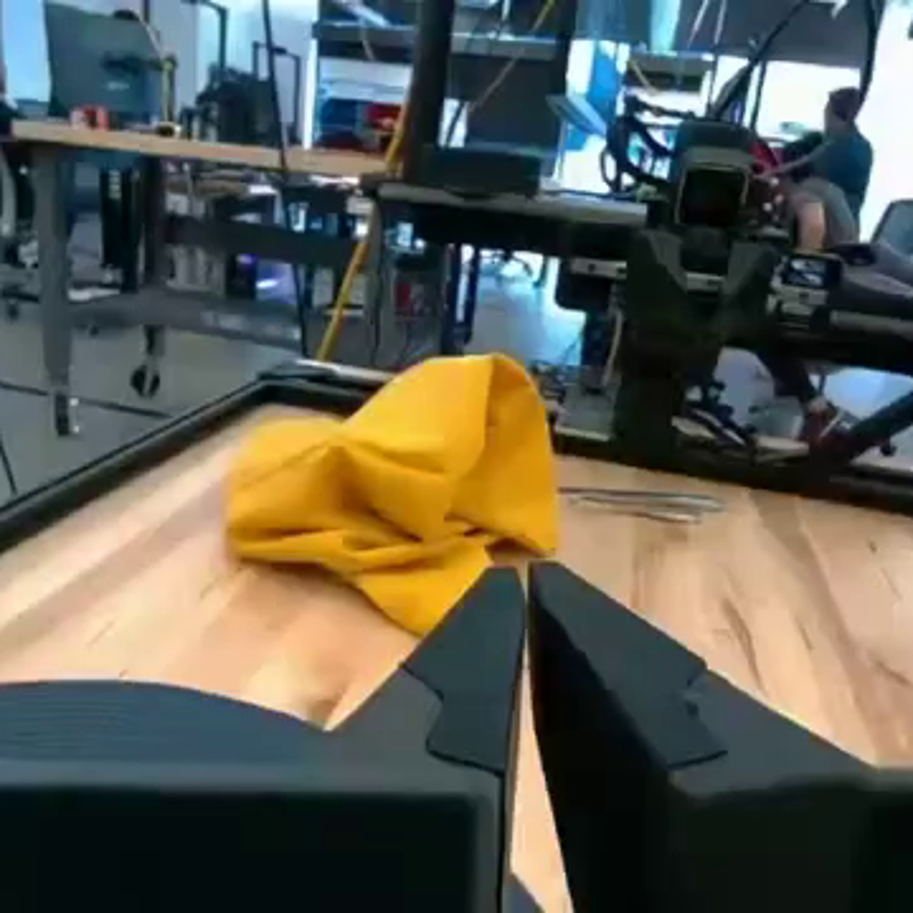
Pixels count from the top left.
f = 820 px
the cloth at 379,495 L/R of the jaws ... left
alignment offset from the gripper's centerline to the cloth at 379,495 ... 6 centimeters left and 14 centimeters down
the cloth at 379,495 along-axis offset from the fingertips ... 38 centimeters
